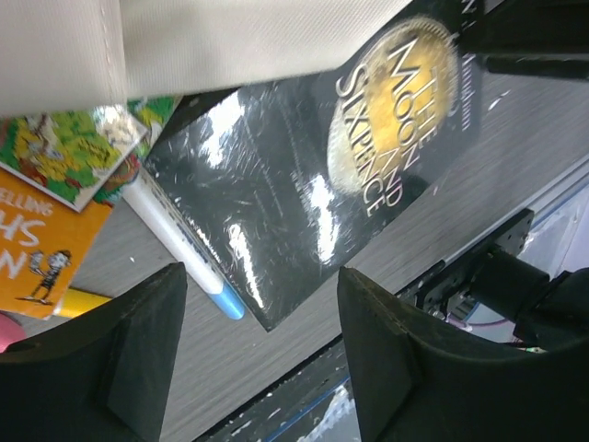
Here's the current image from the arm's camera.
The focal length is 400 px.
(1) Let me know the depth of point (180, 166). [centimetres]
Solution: 16.4 cm
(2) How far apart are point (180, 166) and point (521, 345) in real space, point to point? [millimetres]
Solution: 401 mm
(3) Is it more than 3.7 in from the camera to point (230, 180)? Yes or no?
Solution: yes
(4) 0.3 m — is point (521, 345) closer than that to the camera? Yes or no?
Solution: no
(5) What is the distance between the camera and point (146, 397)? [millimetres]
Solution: 97 mm
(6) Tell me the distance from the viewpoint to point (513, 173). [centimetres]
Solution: 42.3 cm
